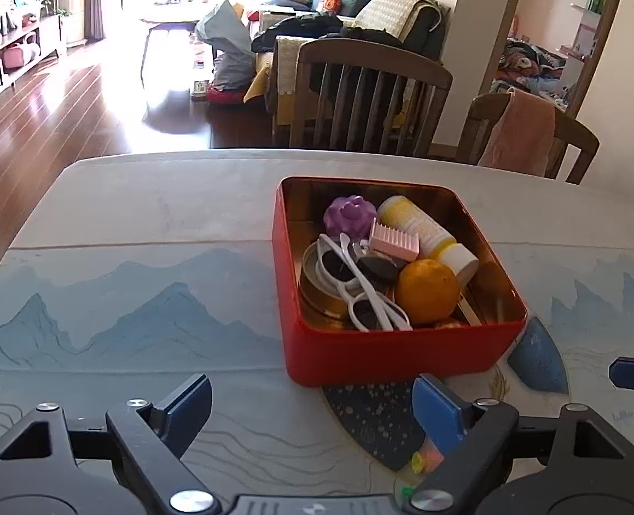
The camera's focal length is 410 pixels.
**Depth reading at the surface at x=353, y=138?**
The depth is 4.0 feet.

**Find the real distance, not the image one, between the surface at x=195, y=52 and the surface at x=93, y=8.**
Just about 6.4 feet.

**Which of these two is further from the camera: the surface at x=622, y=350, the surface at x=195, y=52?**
That would be the surface at x=195, y=52.

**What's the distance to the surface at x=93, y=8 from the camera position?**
Around 10.7 feet.

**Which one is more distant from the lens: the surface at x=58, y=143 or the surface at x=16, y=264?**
The surface at x=58, y=143, by depth.

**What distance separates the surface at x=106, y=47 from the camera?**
I'd say 11.1 feet.

